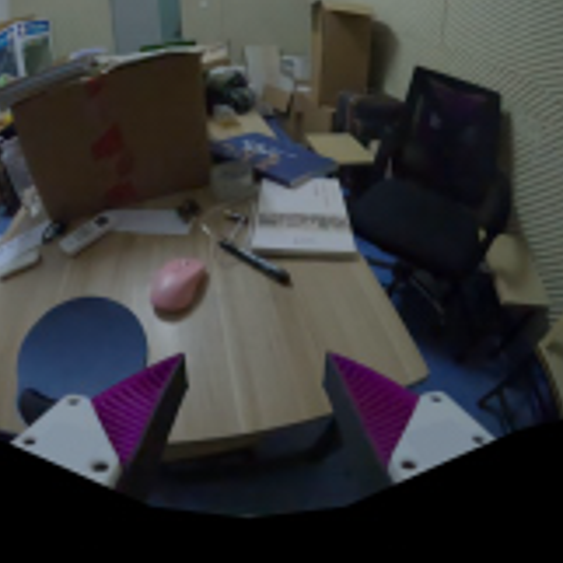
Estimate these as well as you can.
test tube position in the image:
No test tube in this image
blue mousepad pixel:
(78, 344)
